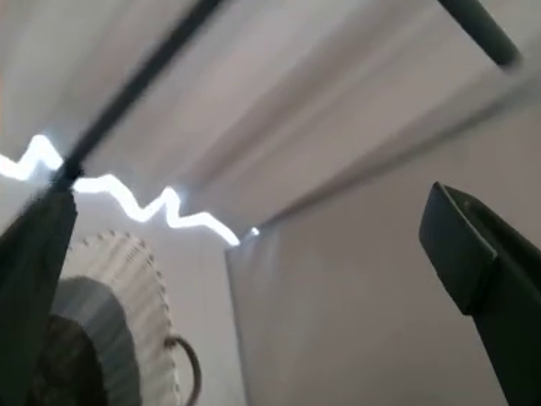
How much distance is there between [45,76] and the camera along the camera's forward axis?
3.221 feet

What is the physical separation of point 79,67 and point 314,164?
0.648 meters

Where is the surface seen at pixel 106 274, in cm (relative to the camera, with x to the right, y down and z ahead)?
(-32.8, 14.2, 90.1)

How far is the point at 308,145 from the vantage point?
4.055 feet

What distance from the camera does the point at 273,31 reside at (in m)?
0.941

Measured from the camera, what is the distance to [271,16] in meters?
0.912

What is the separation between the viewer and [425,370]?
116.2 cm

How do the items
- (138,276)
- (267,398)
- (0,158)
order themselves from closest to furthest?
(138,276) < (0,158) < (267,398)

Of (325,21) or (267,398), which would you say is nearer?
(325,21)

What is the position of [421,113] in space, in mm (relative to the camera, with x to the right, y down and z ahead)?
(351, -212, 1164)

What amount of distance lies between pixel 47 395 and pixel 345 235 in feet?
2.914

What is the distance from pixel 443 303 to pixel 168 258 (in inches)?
30.28

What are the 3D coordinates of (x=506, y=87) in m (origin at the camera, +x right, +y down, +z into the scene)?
(0.551, -0.272, 1.178)

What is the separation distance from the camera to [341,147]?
4.078ft

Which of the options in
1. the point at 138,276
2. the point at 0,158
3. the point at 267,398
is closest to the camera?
the point at 138,276

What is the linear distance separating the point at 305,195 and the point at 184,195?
1.173 ft

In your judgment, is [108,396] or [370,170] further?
[370,170]

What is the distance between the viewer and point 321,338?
1.360 metres

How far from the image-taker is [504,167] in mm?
1177

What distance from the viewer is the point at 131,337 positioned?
35.38 inches

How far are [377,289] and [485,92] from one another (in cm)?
54.8

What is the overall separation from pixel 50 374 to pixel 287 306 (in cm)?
71.1

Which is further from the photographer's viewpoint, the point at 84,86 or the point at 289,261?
the point at 289,261
